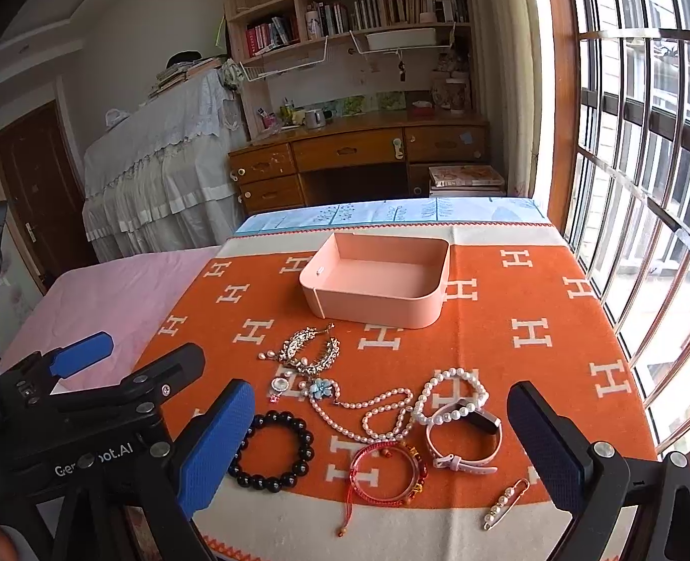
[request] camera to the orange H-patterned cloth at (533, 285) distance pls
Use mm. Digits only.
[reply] 358
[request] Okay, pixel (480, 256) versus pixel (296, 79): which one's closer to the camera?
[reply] pixel (480, 256)
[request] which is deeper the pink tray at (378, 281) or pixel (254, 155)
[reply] pixel (254, 155)
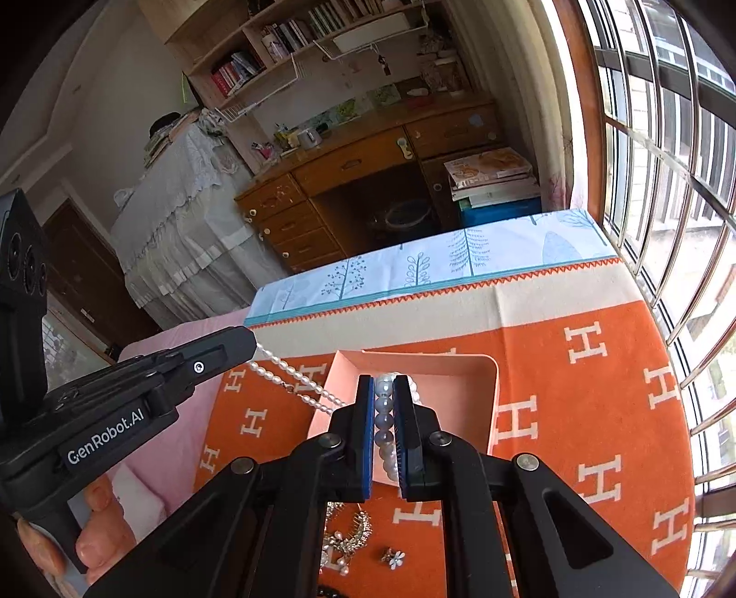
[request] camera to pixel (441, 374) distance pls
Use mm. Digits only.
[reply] 299
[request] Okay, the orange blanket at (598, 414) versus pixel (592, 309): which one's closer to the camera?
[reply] orange blanket at (598, 414)
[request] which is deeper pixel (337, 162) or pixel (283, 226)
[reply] pixel (283, 226)
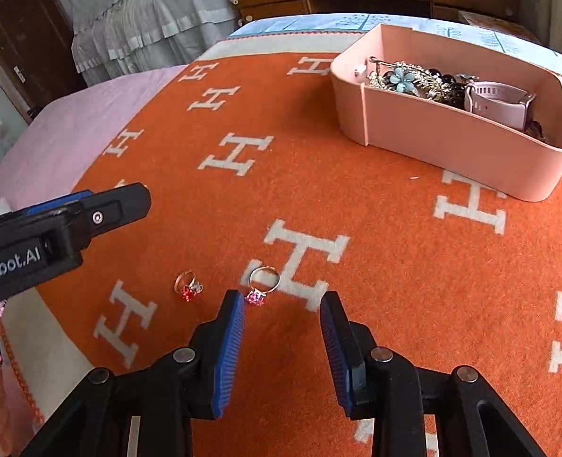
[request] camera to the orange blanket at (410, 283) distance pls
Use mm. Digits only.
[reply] 133
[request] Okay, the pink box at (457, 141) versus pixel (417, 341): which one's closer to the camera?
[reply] pixel (417, 341)
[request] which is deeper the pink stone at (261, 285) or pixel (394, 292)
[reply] pink stone at (261, 285)
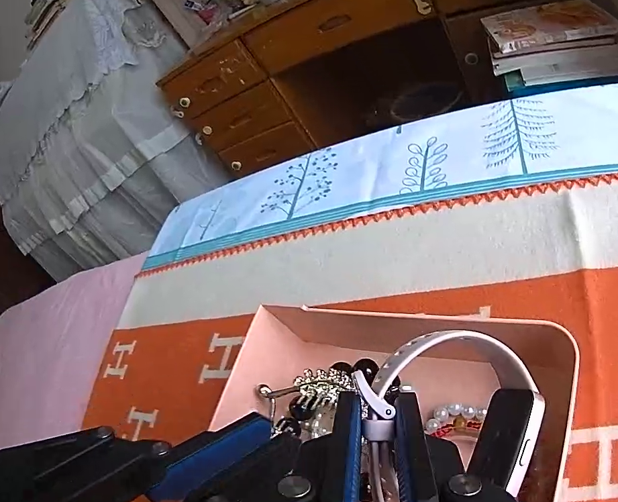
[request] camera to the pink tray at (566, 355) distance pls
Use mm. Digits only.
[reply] 140
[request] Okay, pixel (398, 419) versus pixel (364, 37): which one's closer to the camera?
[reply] pixel (398, 419)
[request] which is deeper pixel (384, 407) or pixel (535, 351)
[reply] pixel (535, 351)
